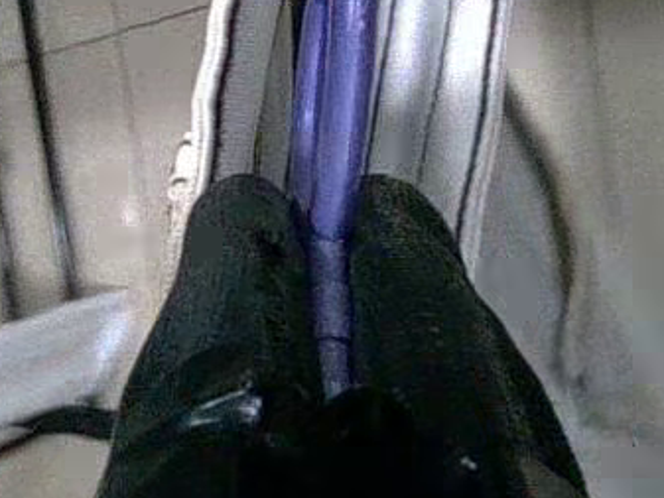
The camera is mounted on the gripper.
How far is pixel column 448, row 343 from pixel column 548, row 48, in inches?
25.3 in
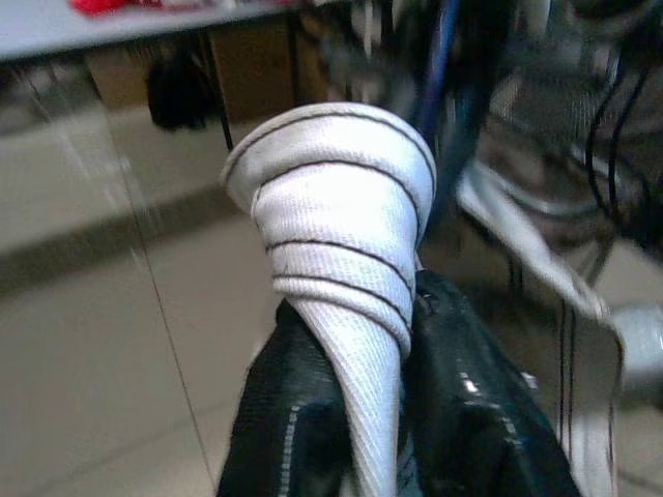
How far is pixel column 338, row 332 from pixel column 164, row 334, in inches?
42.0 in
